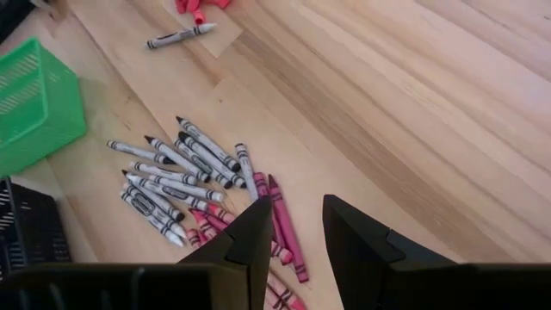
Q1. Fill the blank with right or left so the sentence is incorrect for the camera view: 'The gripper is not to the ___ of the red crayon at (207, 229).'
A1. right

Q2. Is the horizontal gap from the grey-white crayon at (190, 128) to the right edge bigger than half the image width?
A2. yes

Q3. If the photo were rotated 90 degrees clockwise, which would be further left: the red crayon at (207, 229) or the grey-white crayon at (190, 128)?
A3. the red crayon

Q4. Compared with the grey-white crayon at (190, 128), does the red crayon at (207, 229) have more room between it and the photo's top edge?
A4. yes

Q5. If this photo were rotated 180 degrees, which side of the pink-maroon crayon at (280, 207) would the grey-white crayon at (190, 128) be on: right or left?
A5. right

